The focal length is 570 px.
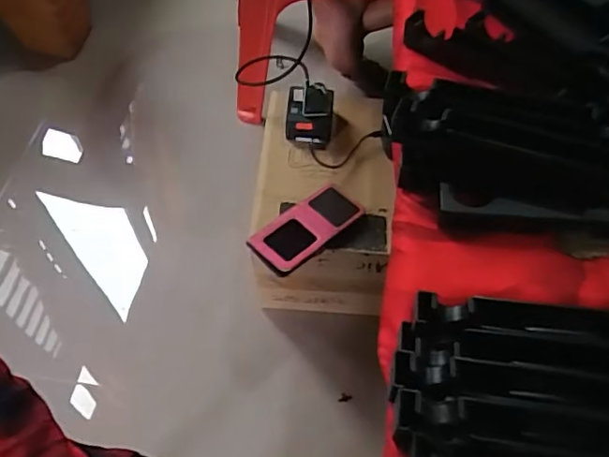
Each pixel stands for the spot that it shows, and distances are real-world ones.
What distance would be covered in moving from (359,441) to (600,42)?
605mm

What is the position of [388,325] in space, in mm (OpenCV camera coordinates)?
(64, 73, 431)

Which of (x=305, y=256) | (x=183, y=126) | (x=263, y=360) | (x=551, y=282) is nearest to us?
(x=551, y=282)

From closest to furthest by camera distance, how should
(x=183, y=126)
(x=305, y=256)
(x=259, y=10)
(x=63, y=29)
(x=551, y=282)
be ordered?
(x=551, y=282) → (x=305, y=256) → (x=259, y=10) → (x=63, y=29) → (x=183, y=126)

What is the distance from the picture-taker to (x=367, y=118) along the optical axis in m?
1.012

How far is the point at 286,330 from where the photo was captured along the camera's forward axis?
38.10 inches

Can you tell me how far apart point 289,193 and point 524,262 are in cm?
50.2

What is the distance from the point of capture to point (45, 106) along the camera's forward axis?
140.2 centimetres

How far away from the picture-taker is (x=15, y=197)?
7.879 feet

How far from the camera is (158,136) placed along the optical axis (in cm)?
148.1

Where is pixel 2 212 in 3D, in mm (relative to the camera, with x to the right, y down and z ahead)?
(-1258, -68, 2369)

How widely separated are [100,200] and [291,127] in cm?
101.7

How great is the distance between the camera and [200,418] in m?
0.872

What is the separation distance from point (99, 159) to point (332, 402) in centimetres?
103.4

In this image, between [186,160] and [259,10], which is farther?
[186,160]

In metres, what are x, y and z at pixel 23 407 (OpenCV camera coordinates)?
(-0.156, 0.100, 0.316)

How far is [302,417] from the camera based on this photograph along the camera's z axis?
2.872 ft

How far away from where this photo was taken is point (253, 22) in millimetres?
1181

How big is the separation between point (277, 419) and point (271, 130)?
18.54 inches

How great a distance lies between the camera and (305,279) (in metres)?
0.884

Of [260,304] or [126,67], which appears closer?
[260,304]

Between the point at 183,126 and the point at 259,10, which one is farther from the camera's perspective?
the point at 183,126

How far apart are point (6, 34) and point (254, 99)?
1.914ft
